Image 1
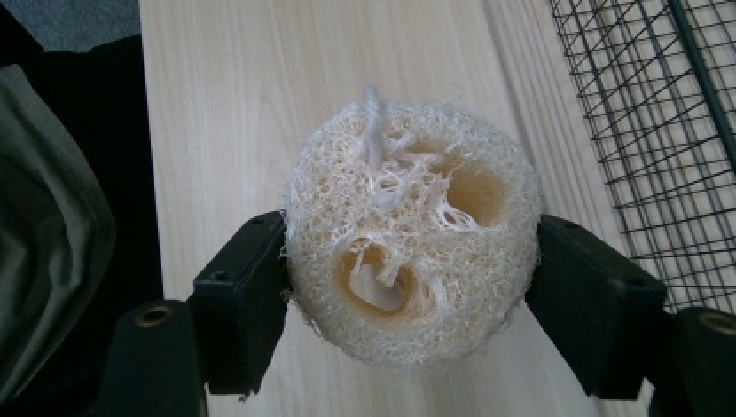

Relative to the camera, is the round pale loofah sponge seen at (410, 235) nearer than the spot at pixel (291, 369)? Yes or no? yes
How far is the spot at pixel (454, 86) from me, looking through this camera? 8.7 inches
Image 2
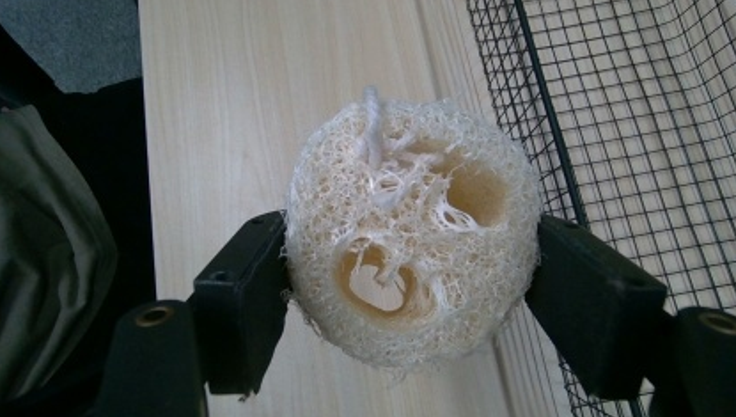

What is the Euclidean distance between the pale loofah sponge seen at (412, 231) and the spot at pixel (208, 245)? 8.6 inches
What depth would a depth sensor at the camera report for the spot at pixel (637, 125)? 10.3 inches
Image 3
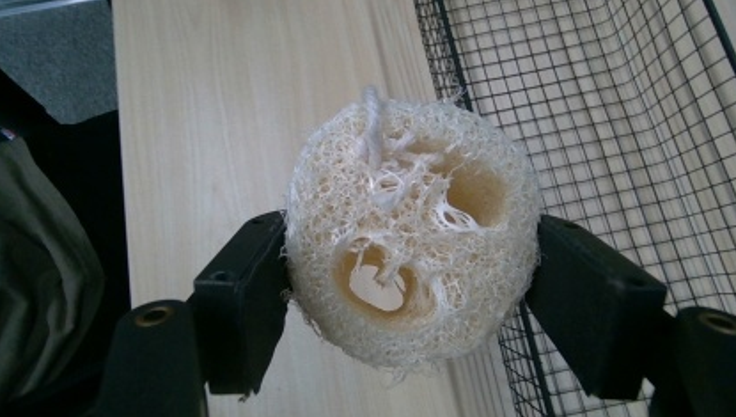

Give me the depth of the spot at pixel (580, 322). 2.8 inches
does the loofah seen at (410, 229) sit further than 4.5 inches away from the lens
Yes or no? no
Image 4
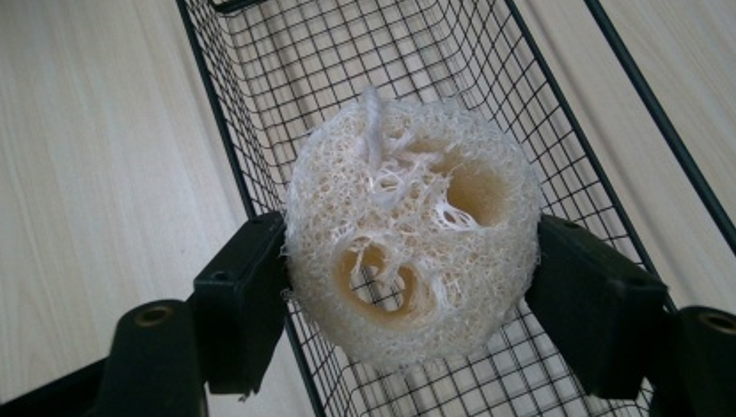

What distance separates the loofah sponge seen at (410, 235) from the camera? 2.8 inches
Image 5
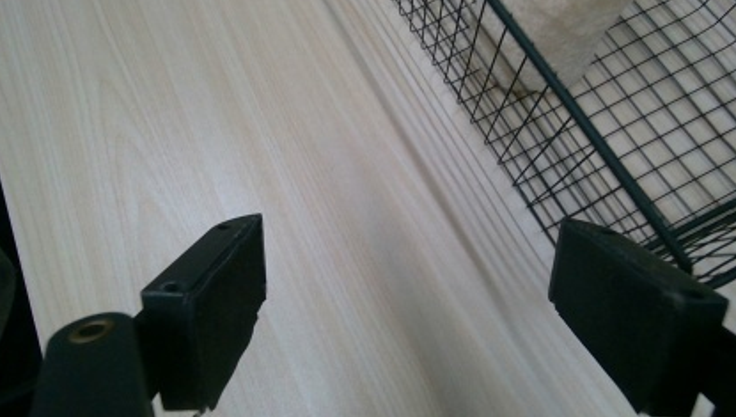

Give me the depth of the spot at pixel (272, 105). 8.5 inches
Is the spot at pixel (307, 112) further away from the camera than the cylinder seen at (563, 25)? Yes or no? yes
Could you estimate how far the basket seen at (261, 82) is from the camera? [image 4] 10.3 inches
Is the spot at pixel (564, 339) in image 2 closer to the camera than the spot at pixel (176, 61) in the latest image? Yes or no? yes
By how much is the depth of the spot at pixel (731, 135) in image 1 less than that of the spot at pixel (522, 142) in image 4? 4.8 inches
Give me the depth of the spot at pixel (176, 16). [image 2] 11.5 inches
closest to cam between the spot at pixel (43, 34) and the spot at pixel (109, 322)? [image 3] the spot at pixel (109, 322)
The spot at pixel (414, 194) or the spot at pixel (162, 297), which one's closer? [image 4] the spot at pixel (414, 194)
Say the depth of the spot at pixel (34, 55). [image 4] 10.8 inches
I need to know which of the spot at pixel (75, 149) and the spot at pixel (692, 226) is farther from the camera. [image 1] the spot at pixel (75, 149)
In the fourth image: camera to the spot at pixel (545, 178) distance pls 9.6 inches
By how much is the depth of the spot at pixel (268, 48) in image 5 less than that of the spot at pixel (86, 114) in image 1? 4.1 inches
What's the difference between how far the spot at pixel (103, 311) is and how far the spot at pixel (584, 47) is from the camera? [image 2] 2.8 inches
